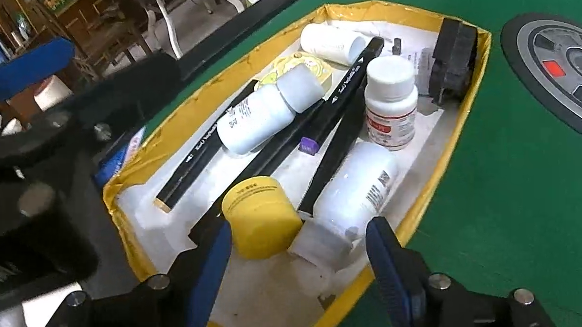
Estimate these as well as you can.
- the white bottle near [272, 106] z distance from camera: 20.5 cm.
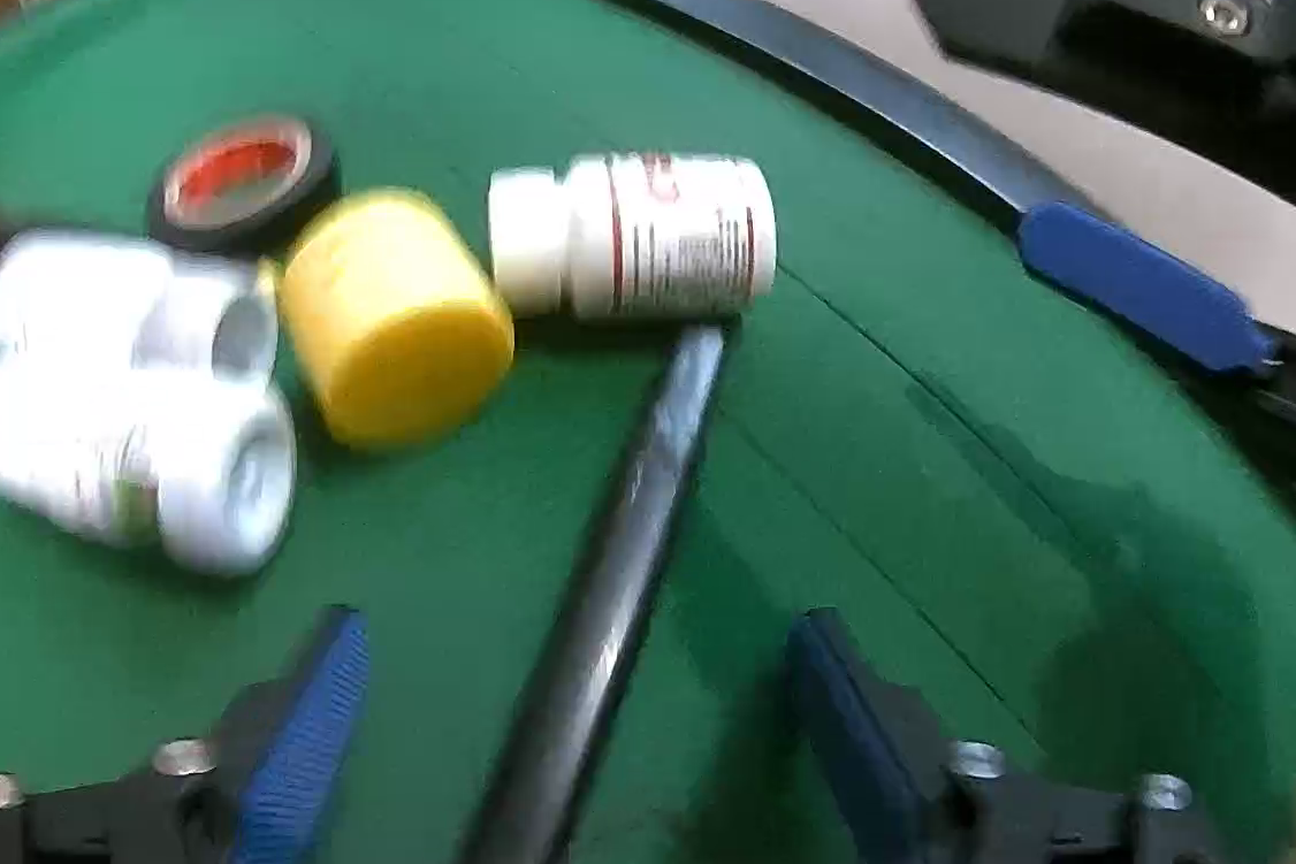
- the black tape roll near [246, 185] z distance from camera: 18.9 cm.
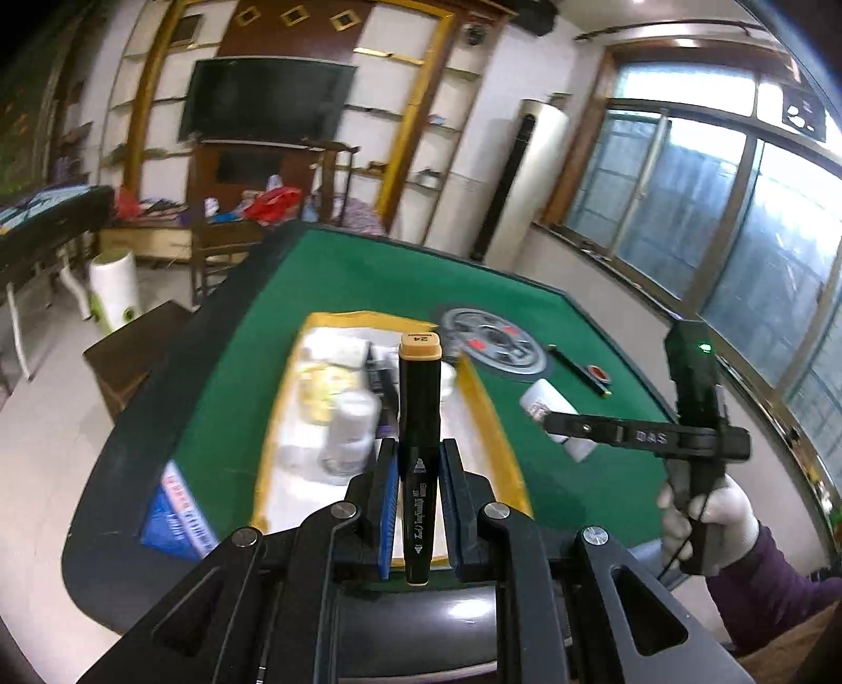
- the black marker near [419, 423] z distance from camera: 10.1 cm.
